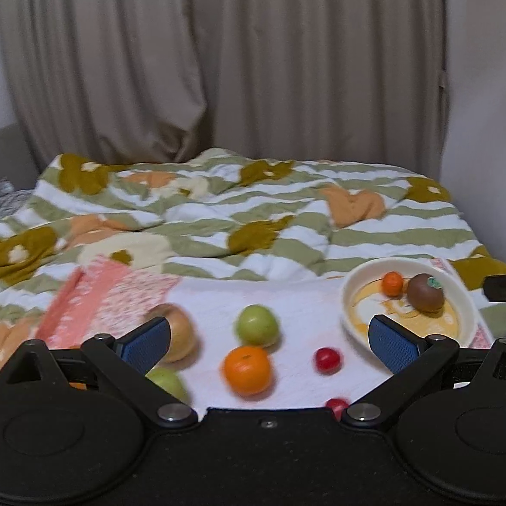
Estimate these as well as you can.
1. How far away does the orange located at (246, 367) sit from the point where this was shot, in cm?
32.5cm
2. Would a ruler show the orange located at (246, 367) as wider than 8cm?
no
